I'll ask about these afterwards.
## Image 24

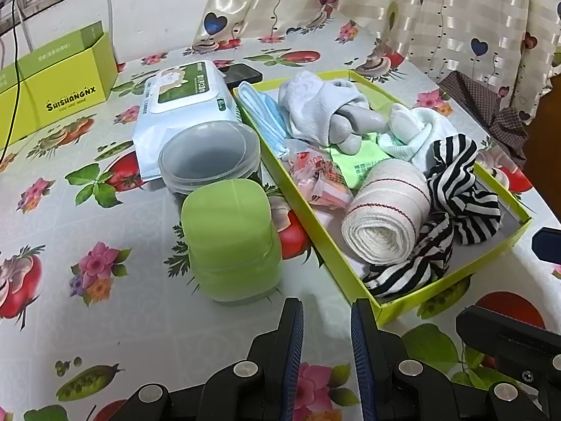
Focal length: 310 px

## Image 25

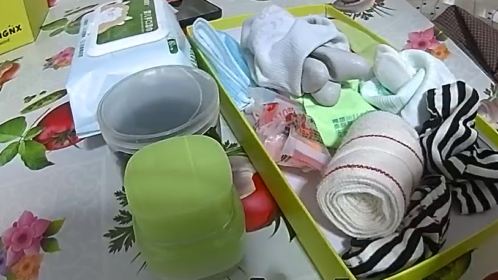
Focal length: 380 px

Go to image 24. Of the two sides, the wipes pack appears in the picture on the left.
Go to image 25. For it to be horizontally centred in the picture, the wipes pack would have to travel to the right.
